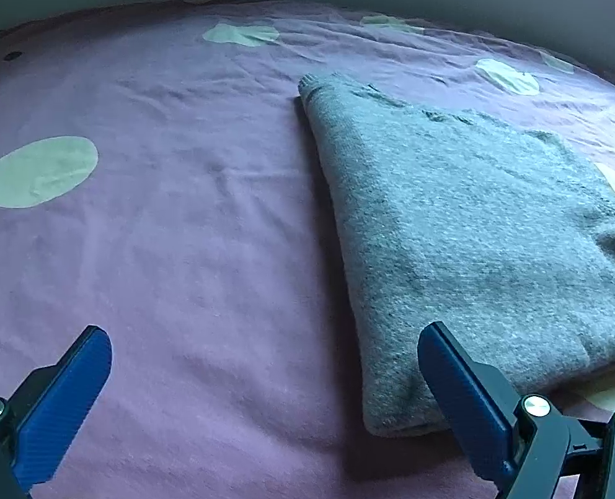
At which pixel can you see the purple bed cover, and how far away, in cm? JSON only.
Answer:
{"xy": [141, 254], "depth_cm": 19.3}

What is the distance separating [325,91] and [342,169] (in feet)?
0.34

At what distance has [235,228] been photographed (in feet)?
0.70

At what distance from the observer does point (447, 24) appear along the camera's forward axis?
587mm

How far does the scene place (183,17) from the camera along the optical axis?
19.05 inches

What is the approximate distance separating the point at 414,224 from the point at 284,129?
159mm

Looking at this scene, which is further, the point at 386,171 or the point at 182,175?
the point at 182,175

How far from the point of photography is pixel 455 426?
0.09 meters

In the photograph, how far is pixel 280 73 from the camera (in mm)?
364

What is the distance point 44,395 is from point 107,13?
0.71 metres

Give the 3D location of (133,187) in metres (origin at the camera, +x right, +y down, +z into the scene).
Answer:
(-0.114, -0.040, 0.230)

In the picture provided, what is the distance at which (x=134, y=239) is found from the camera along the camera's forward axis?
20.0cm

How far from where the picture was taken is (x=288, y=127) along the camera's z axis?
0.949ft

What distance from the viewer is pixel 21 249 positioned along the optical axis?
179 mm

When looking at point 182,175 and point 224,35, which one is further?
point 224,35

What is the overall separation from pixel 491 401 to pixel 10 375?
184 millimetres

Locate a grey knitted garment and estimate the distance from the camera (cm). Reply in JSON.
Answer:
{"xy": [470, 228], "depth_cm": 17.5}

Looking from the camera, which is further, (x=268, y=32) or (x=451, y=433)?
(x=268, y=32)

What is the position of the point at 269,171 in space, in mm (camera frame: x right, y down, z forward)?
(-25, -52, 249)
